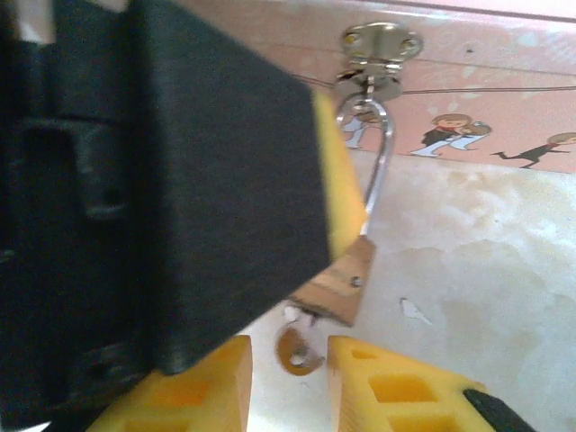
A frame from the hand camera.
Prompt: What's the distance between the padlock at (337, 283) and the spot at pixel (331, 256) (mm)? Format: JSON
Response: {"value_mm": 26}

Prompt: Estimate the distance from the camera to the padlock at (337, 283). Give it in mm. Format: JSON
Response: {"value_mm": 96}

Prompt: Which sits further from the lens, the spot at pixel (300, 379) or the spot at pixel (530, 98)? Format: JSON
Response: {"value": "spot at pixel (300, 379)"}

